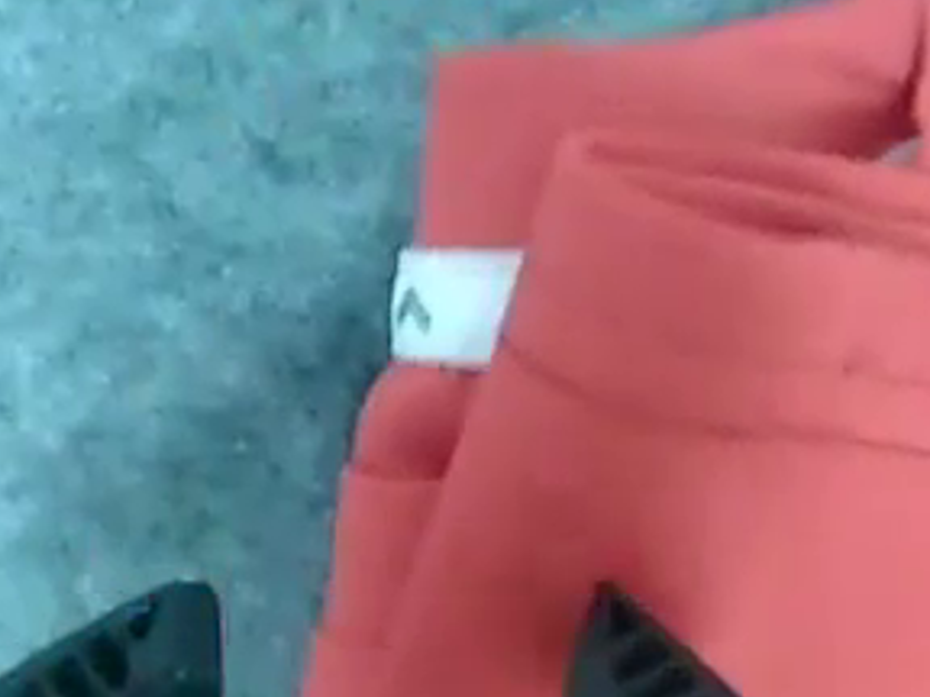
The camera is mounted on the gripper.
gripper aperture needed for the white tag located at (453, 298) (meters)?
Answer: 0.011m
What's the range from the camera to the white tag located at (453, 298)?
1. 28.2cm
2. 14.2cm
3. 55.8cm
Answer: 2. 14.2cm
